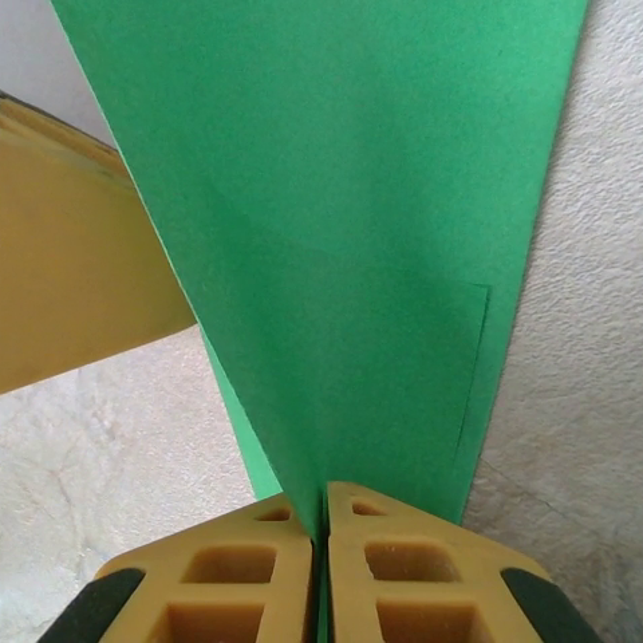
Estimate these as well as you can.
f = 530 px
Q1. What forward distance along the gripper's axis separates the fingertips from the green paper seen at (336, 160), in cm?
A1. Close to 3.7 centimetres.

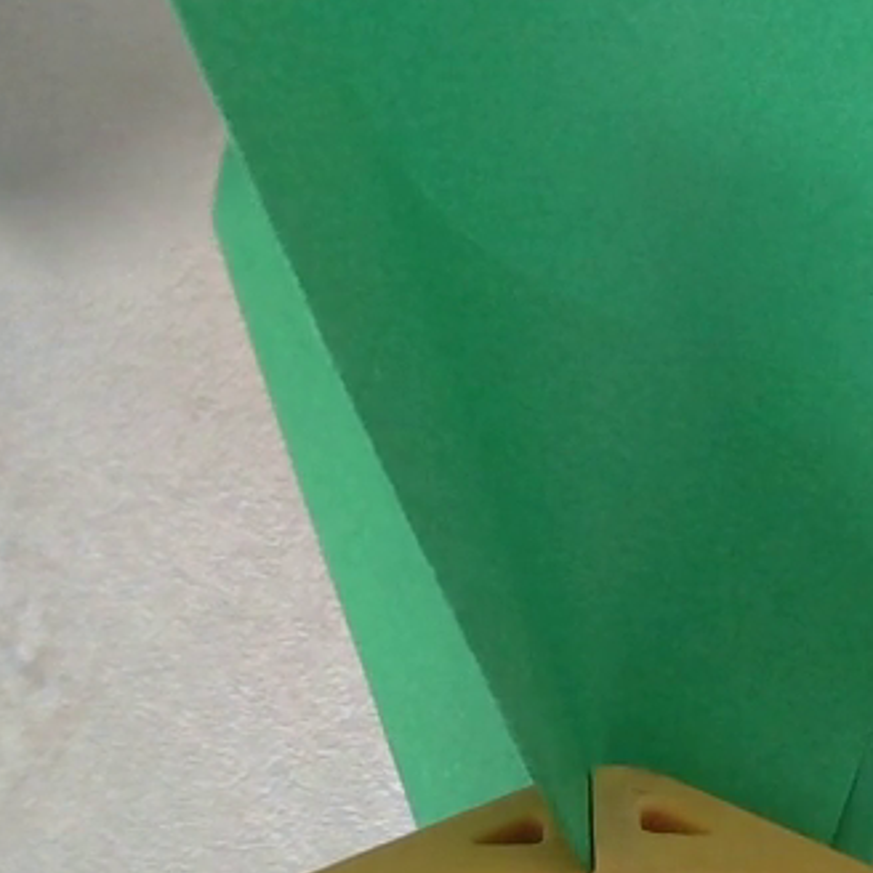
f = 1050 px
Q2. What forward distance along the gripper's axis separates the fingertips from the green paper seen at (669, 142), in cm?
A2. Close to 3.4 centimetres.

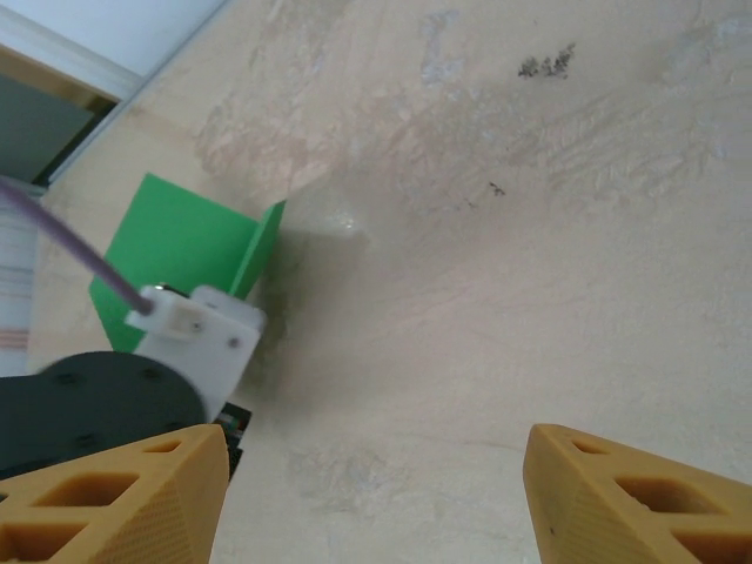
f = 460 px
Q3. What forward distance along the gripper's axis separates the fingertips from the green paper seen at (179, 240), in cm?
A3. Close to 26.2 centimetres.

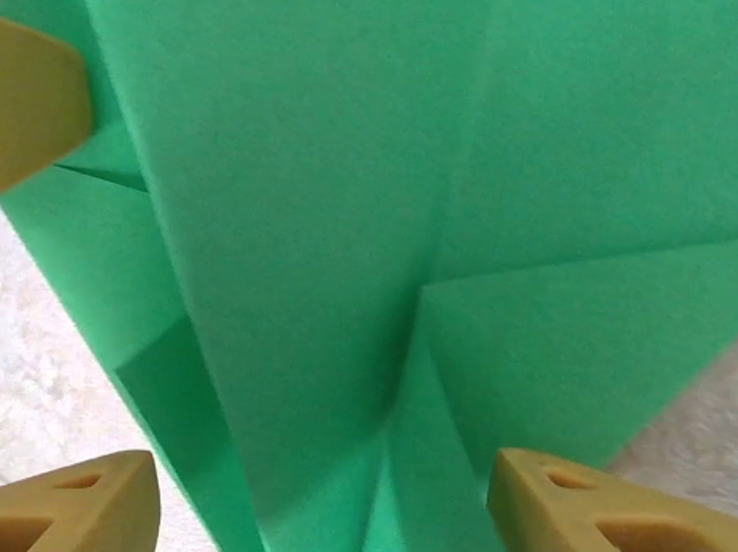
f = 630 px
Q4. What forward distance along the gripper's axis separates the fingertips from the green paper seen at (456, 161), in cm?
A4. Close to 1.7 centimetres.

